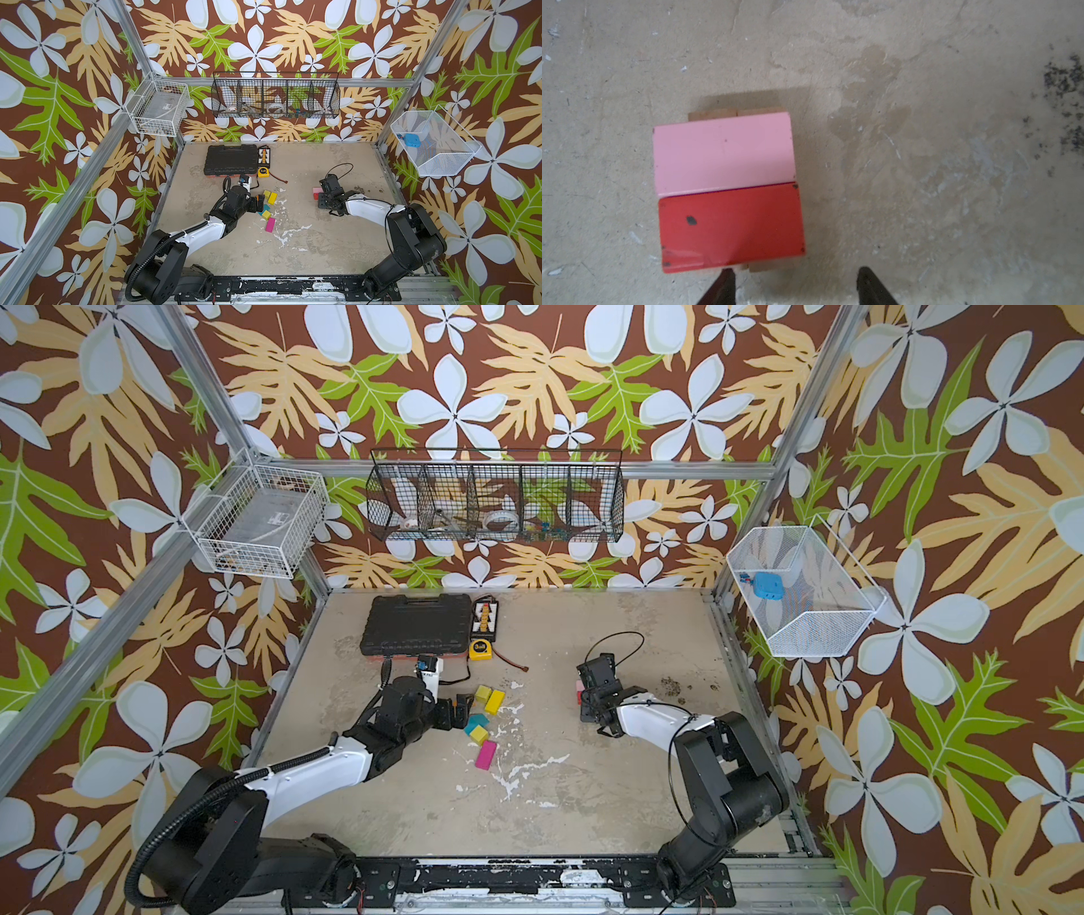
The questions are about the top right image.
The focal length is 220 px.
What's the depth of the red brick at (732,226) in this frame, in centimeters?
About 9.2 cm.
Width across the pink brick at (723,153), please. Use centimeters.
About 2.9 cm.
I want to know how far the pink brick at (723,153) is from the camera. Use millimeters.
Depth: 94 mm.
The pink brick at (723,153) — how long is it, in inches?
It measures roughly 2.4 in.
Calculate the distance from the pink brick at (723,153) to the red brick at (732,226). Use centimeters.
Looks like 2.9 cm.
